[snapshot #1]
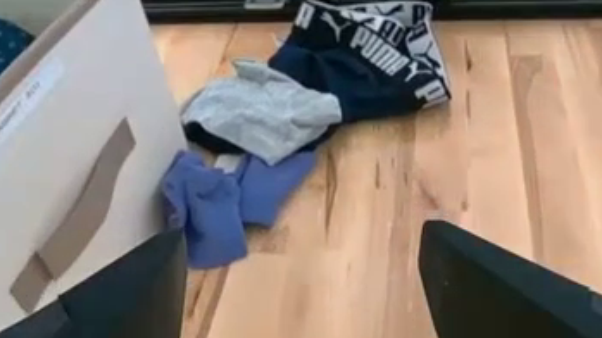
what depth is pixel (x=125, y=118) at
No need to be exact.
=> approx. 40 centimeters
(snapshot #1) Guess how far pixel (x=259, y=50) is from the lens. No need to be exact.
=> approx. 71 centimeters
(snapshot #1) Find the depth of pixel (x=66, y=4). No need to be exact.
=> approx. 44 centimeters
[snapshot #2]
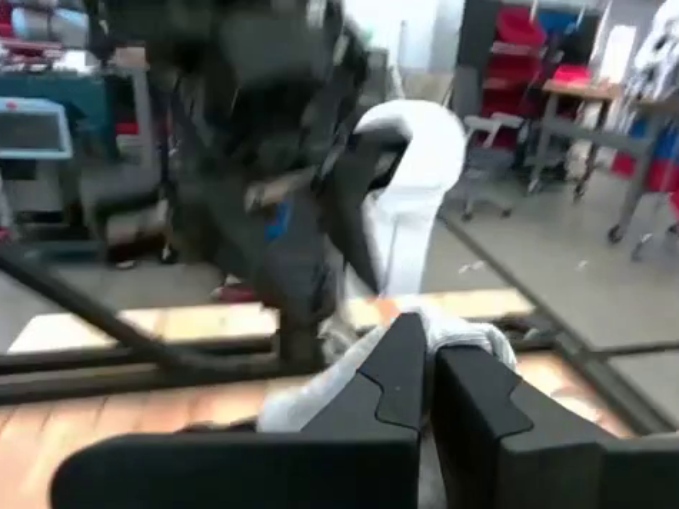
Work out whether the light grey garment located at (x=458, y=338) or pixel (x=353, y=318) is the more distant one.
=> pixel (x=353, y=318)
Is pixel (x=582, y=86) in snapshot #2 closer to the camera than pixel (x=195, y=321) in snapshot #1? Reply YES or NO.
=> NO
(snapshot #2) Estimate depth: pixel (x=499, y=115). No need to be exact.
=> approx. 370 centimeters
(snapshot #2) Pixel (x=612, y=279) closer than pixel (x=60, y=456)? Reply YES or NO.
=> NO
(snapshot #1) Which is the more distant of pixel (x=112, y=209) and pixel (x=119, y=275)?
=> pixel (x=112, y=209)
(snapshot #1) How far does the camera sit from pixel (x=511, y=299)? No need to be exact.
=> approx. 8 centimeters
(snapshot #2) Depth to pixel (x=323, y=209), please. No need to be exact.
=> approx. 27 centimeters
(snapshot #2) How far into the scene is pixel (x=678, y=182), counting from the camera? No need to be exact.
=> approx. 262 centimeters
